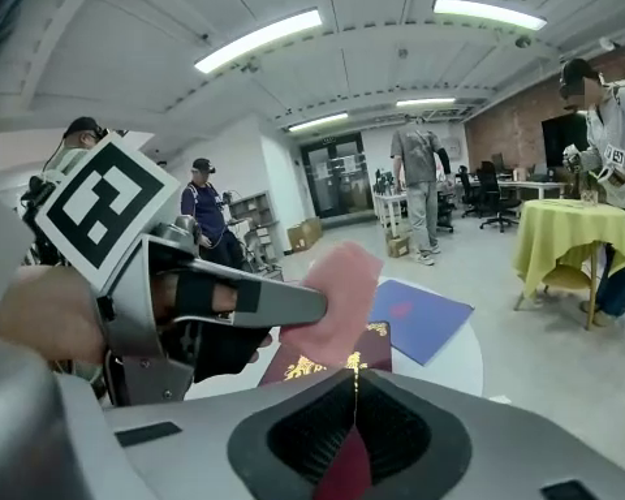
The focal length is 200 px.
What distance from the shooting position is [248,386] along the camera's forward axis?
0.860 ft

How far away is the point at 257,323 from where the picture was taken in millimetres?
118

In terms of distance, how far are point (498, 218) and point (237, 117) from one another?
508.5 cm

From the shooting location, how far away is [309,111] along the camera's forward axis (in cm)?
384.4

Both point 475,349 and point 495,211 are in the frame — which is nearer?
point 475,349

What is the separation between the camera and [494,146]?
2.968m

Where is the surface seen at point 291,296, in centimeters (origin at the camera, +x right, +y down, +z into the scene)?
(-1.5, 3.1, 13.4)

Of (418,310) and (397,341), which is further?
(418,310)

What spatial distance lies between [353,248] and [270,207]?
3814mm

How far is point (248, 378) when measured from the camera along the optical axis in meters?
0.278

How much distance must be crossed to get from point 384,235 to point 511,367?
3089 millimetres

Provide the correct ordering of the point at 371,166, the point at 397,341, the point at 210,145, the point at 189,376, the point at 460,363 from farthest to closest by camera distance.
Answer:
1. the point at 371,166
2. the point at 210,145
3. the point at 397,341
4. the point at 460,363
5. the point at 189,376

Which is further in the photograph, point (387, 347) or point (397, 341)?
point (397, 341)

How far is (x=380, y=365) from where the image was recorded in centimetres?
17.8

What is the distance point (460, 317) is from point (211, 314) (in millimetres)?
329

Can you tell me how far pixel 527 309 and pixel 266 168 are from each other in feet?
13.638

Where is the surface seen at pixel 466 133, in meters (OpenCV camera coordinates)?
(3.862, -3.276, 3.902)

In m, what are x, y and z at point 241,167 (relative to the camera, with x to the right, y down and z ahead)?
(-1.402, -1.596, 3.786)

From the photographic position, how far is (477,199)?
3037 mm

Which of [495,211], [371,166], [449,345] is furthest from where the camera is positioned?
[371,166]

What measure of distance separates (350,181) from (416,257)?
3.676 metres

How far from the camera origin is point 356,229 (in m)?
4.536

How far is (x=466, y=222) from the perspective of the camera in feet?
9.812
